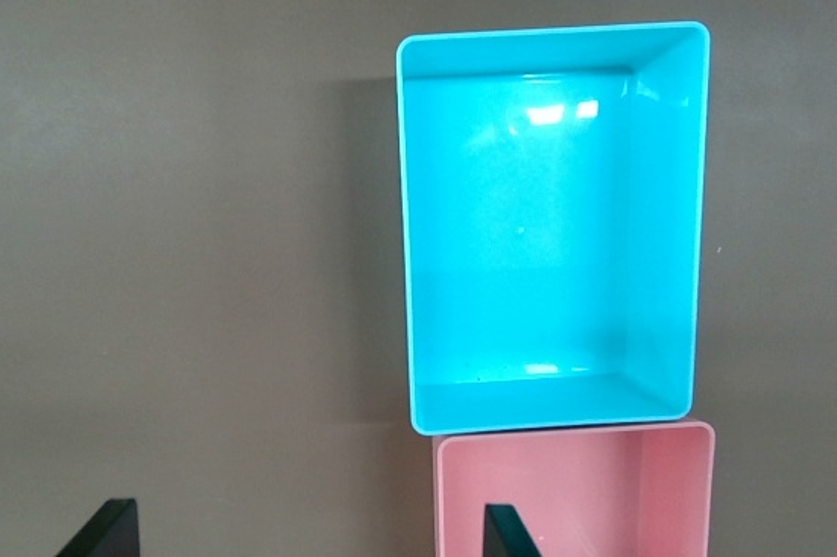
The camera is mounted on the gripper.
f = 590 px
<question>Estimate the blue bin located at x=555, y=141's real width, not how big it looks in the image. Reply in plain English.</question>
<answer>Maybe 249 millimetres.</answer>
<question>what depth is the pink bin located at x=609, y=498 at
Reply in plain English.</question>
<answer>615 millimetres from the camera.</answer>
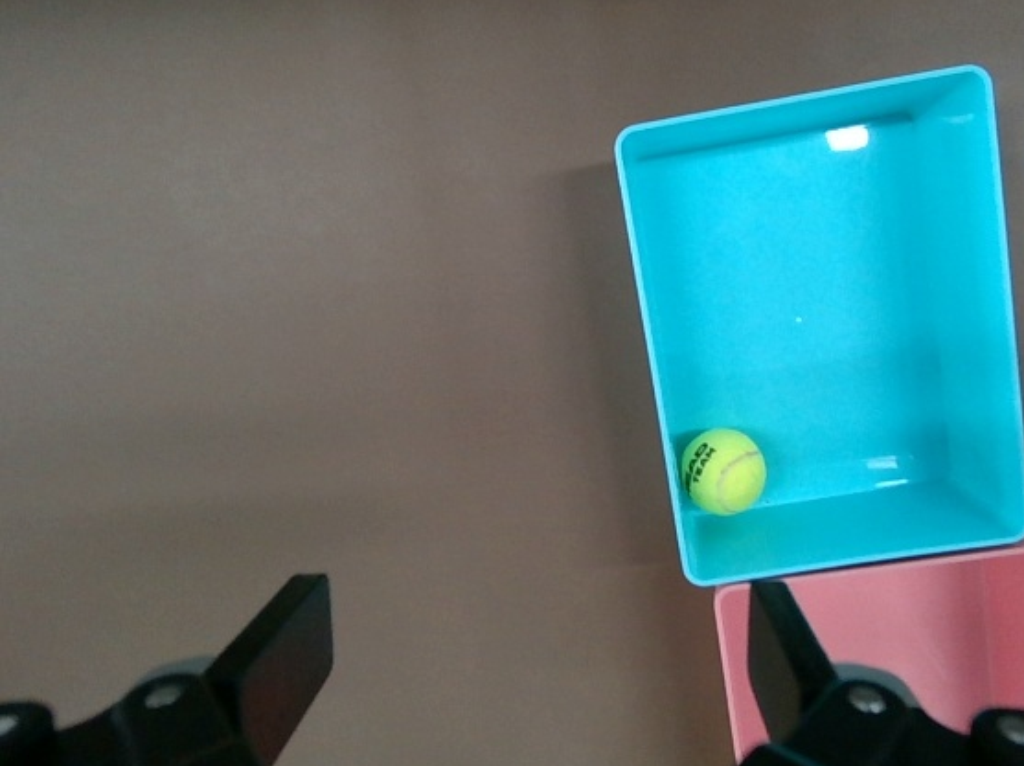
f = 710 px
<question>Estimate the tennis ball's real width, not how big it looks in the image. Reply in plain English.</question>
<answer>Maybe 63 millimetres.</answer>
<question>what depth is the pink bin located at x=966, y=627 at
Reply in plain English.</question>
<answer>596 millimetres from the camera.</answer>
